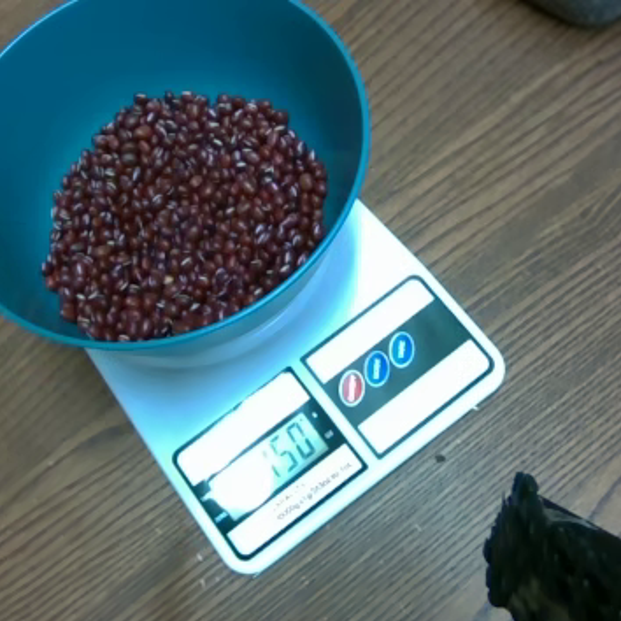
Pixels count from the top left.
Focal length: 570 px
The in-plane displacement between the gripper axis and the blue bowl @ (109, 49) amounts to 57 millimeters to the left and 68 millimeters up.
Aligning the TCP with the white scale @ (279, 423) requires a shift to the right.
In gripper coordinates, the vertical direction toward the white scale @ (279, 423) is down.
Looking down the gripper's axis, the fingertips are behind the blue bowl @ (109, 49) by 218 millimeters.
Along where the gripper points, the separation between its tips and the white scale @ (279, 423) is 138 millimeters.
